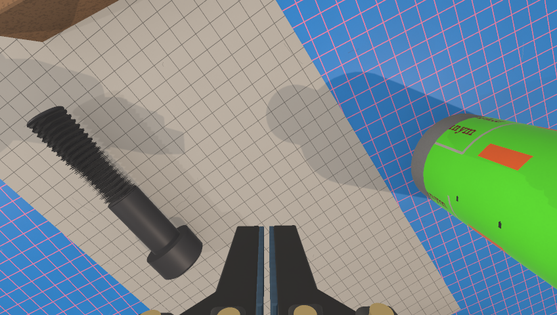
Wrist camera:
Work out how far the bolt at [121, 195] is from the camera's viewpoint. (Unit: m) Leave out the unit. 0.158
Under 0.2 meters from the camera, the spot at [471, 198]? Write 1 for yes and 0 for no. 1
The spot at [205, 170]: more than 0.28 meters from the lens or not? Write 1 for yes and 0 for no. 0
